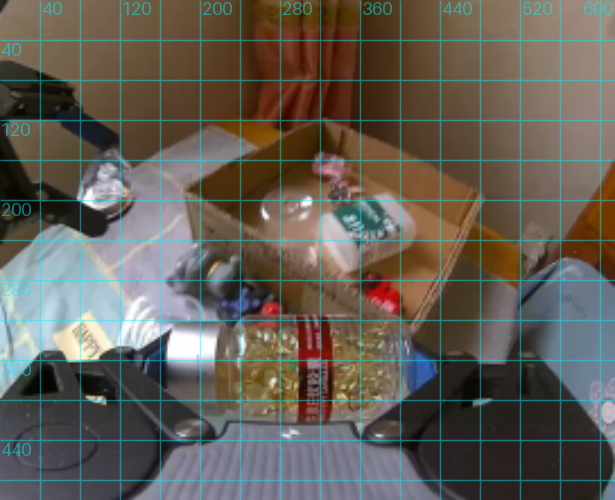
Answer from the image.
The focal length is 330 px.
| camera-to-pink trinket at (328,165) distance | 44cm |
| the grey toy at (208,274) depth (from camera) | 30cm |
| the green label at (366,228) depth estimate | 32cm |
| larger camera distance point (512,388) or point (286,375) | point (286,375) |
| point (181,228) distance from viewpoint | 38cm |
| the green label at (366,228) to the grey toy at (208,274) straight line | 16cm |
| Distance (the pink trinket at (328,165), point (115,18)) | 50cm |
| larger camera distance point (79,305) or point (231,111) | point (231,111) |
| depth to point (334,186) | 43cm |
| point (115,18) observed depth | 43cm |
